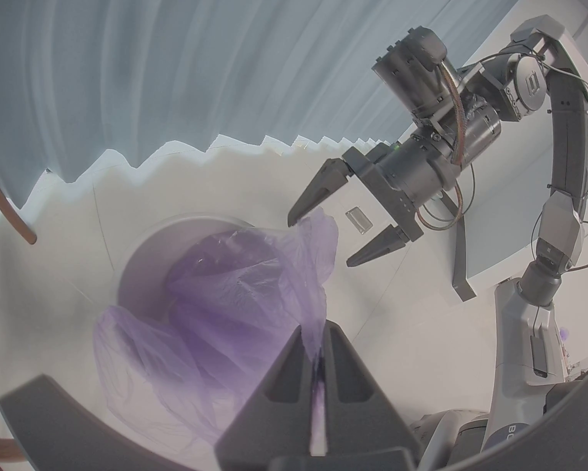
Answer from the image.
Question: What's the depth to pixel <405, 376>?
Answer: Around 20.0 in.

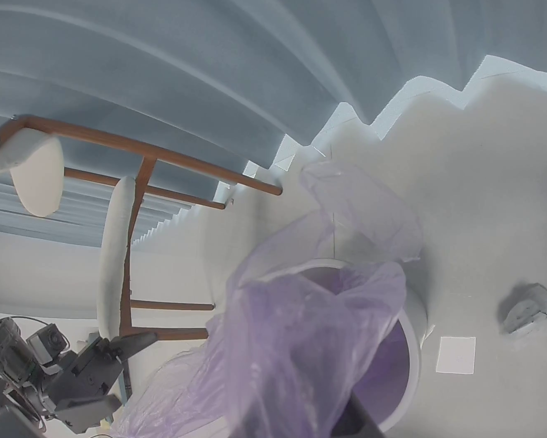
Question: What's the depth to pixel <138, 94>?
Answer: Around 16.0 in.

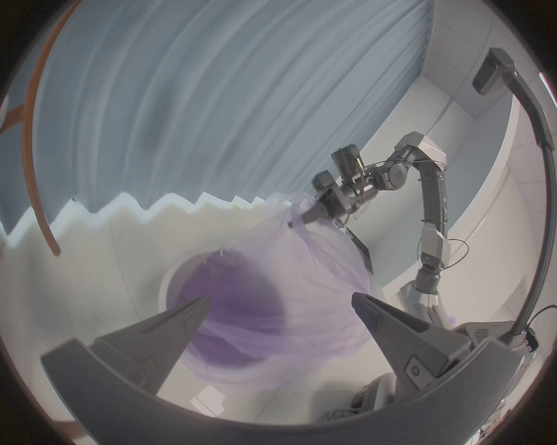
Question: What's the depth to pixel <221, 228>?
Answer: Around 26.9 in.

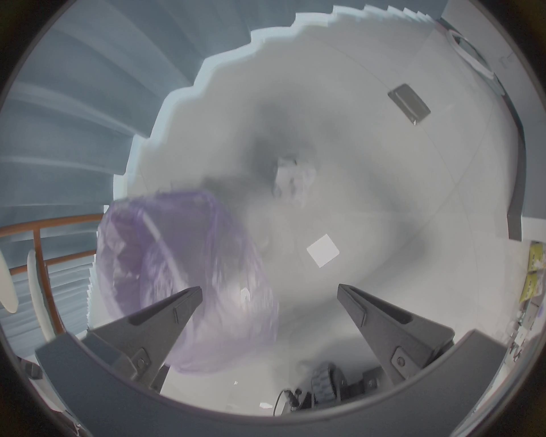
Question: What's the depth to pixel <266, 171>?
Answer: Around 13.2 in.

